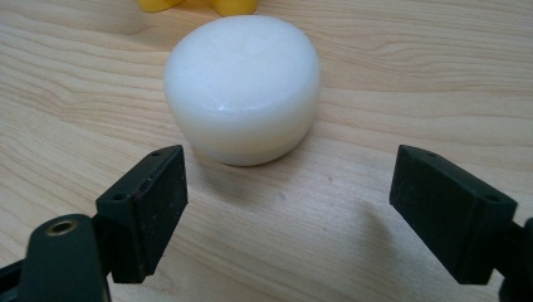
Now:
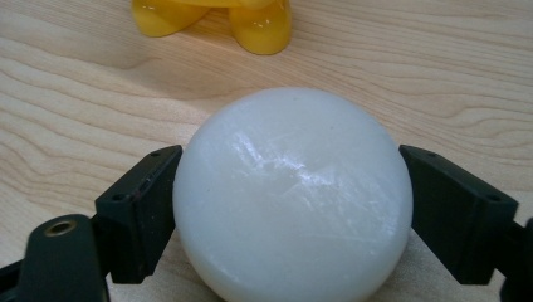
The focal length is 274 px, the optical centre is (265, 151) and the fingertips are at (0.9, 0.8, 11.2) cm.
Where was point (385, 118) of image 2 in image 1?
[326, 53]
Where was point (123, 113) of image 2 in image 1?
[129, 62]
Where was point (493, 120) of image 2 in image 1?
[408, 49]
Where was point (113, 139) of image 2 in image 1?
[123, 78]
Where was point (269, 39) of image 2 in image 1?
[239, 5]
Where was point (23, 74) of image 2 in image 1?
[52, 43]
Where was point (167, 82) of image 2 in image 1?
[163, 41]
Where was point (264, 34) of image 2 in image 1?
[235, 2]
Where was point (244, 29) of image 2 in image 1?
[220, 0]
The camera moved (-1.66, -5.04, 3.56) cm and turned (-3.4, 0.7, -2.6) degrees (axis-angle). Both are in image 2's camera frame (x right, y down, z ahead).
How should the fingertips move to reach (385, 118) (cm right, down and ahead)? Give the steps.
Same point in image 1: (326, 53)
Lens distortion: small
With the camera's turn undone = (326, 53) rotated by (3.4, -0.7, 2.6) degrees = (329, 37)
Parallax in y = 37 − 118 = -81 px
Pixels from centre = 37 − 151 = -114 px
Depth = (focal length × move down − pixels from centre × move ahead) ÷ parallax = (274 × (-5.04) − (-114) × 3.56) ÷ (-81) = (-1380.96 − (-405.84)) ÷ (-81) = -975.12 ÷ (-81) = 12.0 cm
Right of the camera = (x − centre x) × depth ÷ focal length = (385 − 265) × 12.0 ÷ 274 = 5.3 cm
Down from the camera = (y − centre y) × depth ÷ focal length = (118 − 151) × 12.0 ÷ 274 = -1.4 cm
Offset = (right, down, depth) − fingertips = (5.3, -1.4, 12.0) − (0.9, 0.8, 11.2) = (4.4, -2.2, 0.8) cm
Between the fingers? no
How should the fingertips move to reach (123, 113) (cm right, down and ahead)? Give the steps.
Same point in image 1: (129, 62)
Lens distortion: small
With the camera's turn undone = (129, 62) rotated by (3.4, -0.7, 2.6) degrees = (126, 37)
Parallax in y = 37 − 113 = -76 px
Pixels from centre = 37 − 151 = -114 px
Depth = (focal length × move down − pixels from centre × move ahead) ÷ parallax = (274 × (-5.04) − (-114) × 3.56) ÷ (-76) = (-1380.96 − (-405.84)) ÷ (-76) = -975.12 ÷ (-76) = 12.8 cm
Right of the camera = (x − centre x) × depth ÷ focal length = (123 − 265) × 12.8 ÷ 274 = -6.6 cm
Down from the camera = (y − centre y) × depth ÷ focal length = (113 − 151) × 12.8 ÷ 274 = -1.8 cm
Offset = (right, down, depth) − fingertips = (-6.6, -1.8, 12.8) − (0.9, 0.8, 11.2) = (-7.5, -2.6, 1.6) cm
Between the fingers? no
